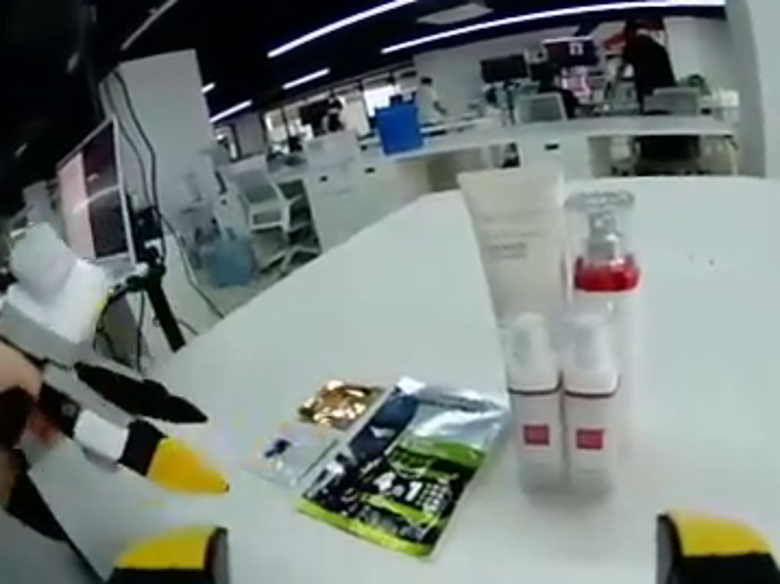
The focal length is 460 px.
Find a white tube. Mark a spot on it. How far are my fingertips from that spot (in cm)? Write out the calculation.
Where the fingertips would meet: at (479, 510), depth ≈ 12.8 cm
White tube: at (515, 205), depth ≈ 24.8 cm
Forward = object depth − fingertip depth = 24.8 − 12.8 = 12.0 cm
Right of the fingertips ≈ 3.0 cm
Down from the fingertips ≈ -12.2 cm
Distance = √(forward² + right² + down²) = √(12.0² + 3.0² + (-12.2)²) = 17.4 cm
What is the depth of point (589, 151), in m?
2.197
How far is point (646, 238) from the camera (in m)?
0.630
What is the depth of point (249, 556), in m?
0.261
